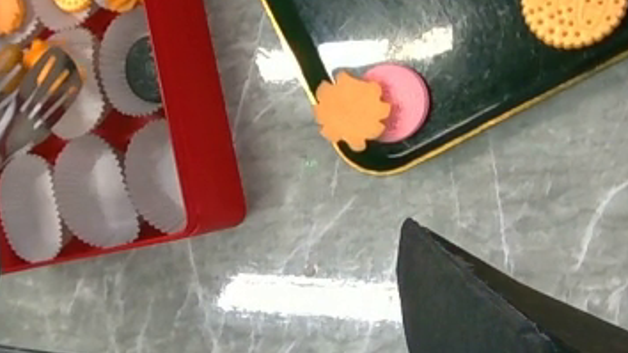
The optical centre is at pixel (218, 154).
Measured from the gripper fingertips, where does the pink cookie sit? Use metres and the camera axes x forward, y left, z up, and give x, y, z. (0.242, -0.110, 0.057)
